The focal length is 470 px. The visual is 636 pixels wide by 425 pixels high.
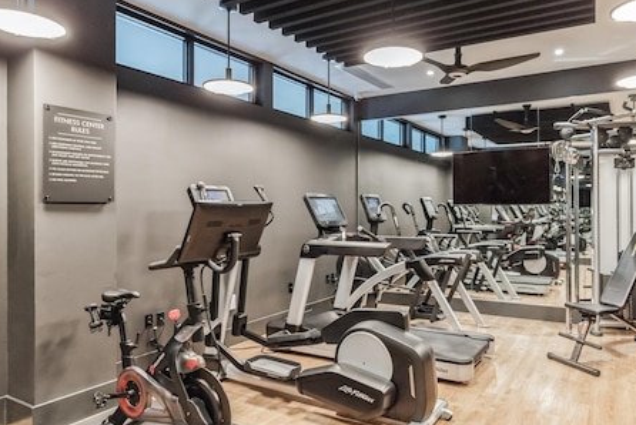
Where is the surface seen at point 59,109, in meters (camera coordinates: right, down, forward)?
(-1.78, -0.72, 3.41)

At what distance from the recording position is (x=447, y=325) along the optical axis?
5.86m

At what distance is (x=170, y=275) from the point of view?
185 inches

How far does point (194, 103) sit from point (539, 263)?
6.00 meters

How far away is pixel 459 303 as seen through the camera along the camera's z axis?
675 cm

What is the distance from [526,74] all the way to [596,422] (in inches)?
175

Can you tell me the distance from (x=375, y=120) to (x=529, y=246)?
3.30m

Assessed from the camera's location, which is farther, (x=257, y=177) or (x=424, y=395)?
(x=257, y=177)

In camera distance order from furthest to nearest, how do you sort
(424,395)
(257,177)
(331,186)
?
(331,186)
(257,177)
(424,395)

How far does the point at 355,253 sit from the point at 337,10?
7.21ft

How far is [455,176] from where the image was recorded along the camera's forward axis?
7.09 metres

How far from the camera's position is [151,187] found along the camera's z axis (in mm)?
4493

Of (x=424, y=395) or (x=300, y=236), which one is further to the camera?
(x=300, y=236)

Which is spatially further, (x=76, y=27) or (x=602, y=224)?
(x=602, y=224)

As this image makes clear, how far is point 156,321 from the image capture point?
4530mm

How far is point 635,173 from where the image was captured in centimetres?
623

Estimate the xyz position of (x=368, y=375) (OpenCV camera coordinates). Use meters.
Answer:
(0.36, 1.11, 3.29)

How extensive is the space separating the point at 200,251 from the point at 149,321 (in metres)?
1.87

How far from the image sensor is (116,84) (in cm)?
401

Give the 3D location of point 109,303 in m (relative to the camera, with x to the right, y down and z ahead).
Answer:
(-1.33, 0.57, 3.21)

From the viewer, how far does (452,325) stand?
16.0 feet

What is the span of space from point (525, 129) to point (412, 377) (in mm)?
4606

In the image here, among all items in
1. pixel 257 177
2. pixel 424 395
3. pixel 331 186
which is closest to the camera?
pixel 424 395
